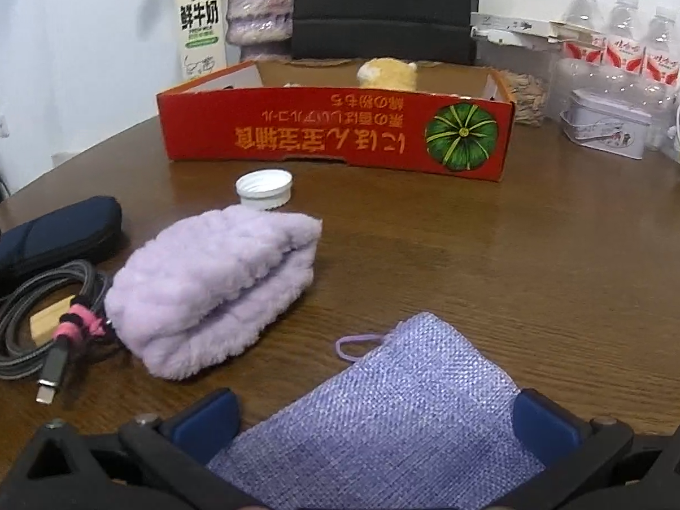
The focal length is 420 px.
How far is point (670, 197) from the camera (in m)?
0.353
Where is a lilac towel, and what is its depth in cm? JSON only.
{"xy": [196, 294], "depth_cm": 14.7}
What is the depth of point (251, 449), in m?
0.127
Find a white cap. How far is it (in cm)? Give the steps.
Position in the image: (262, 190)
Edges: (236, 190), (291, 188)
Size in the image = √((291 - 236)² + (190 - 188)²) = 55 px
Actual size ≈ 3.9 cm
Distance from the camera = focal length · actual size / size in the image = 420 · 3.9 / 55 = 29.8 cm
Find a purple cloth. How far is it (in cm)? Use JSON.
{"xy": [413, 427], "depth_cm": 14.5}
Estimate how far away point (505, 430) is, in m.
0.136
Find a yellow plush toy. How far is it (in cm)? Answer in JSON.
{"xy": [397, 75], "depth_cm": 34.9}
